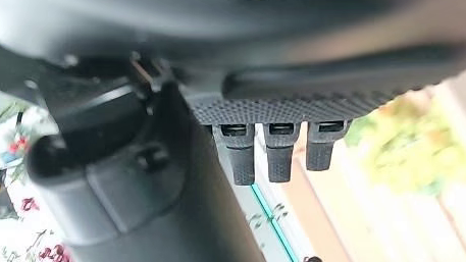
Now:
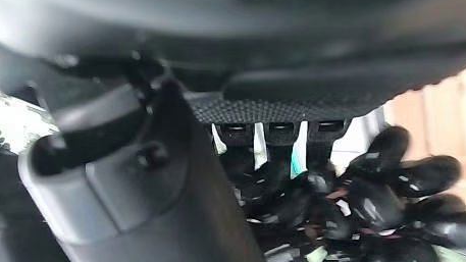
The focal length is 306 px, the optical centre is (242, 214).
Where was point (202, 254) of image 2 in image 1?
on the gripper
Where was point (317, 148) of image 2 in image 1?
on the gripper
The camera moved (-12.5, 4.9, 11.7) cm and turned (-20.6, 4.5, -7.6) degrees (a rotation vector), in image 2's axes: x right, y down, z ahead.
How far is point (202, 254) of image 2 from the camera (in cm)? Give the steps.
In image 1: it moves with the camera, so can't triangulate
Depth: about 6.4 cm
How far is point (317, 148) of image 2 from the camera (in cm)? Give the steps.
In image 1: it moves with the camera, so can't triangulate
Depth: about 14.6 cm
